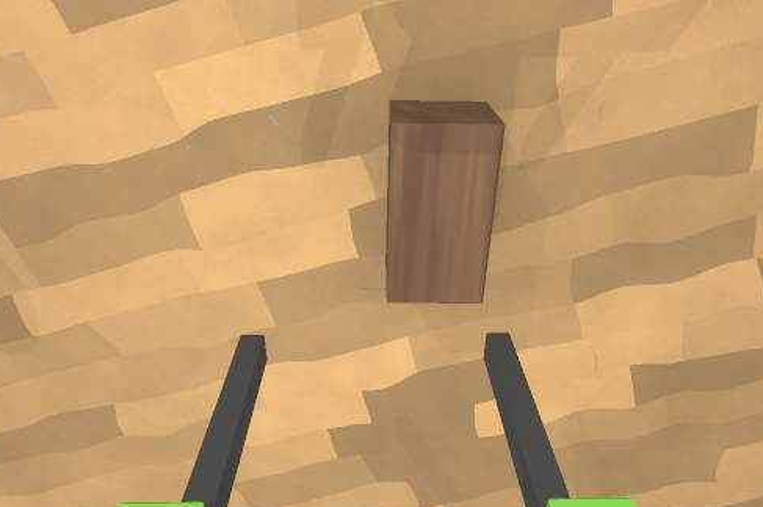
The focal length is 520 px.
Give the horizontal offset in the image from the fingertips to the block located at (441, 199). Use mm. About 21 mm to the right, I think.
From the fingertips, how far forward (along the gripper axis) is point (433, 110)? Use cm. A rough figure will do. Roughly 4 cm.
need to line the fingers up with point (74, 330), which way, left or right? From what I can see, left.
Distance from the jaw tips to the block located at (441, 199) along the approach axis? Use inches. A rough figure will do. Around 1 in to go.
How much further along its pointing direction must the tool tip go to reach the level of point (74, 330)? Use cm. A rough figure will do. 6 cm along the approach axis.
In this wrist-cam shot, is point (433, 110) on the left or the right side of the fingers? Right.
